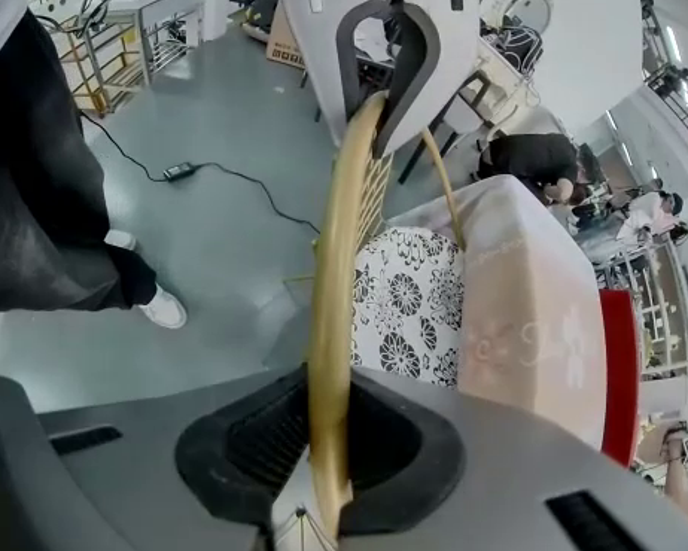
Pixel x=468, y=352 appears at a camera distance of 14.4 inches.
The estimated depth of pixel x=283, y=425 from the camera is 3.1 inches.
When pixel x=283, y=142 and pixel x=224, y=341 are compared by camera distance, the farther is pixel x=283, y=142.
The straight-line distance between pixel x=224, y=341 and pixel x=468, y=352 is 28.6 inches.
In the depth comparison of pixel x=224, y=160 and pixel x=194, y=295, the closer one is pixel x=194, y=295.
